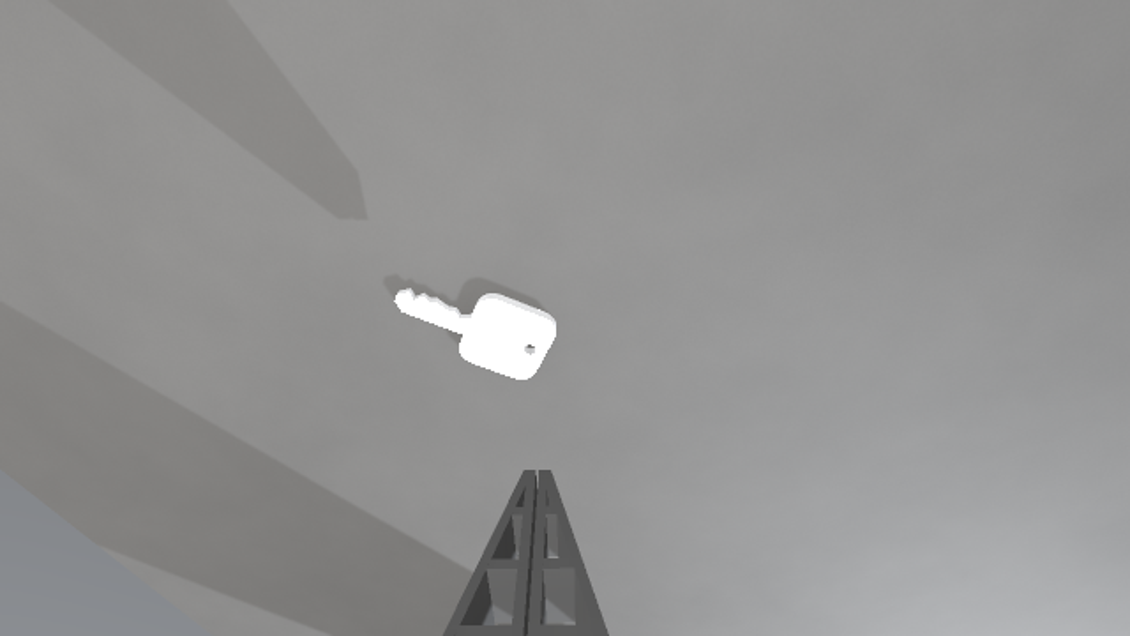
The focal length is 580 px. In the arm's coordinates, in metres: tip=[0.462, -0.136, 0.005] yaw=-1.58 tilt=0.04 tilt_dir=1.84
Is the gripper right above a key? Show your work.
Key: at (491, 331)
Spot straight below the gripper: (547, 386)
Offset right in the picture ≈ -0.015 m
Offset up in the picture ≈ 0.025 m
Picture right, in the arm's axes = (cos(yaw), sin(yaw)) = (cos(-1.58), sin(-1.58)) = (-0.009, -1.000)
Picture up, in the arm's axes = (-sin(yaw), cos(yaw)) = (1.000, -0.009)
Move = offset right × picture right + offset up × picture up = -0.015 × (-0.009, -1.000) + 0.025 × (1.000, -0.009) = (0.025, 0.015) m
Target = tip + move = (0.462, -0.136) + (0.025, 0.015) = (0.487, -0.121) m
Length of the move = √(0.025² + 0.015²) = 0.029 m
Lined up (within 0.02 m)? 0.029 ≥ 0.02, so no
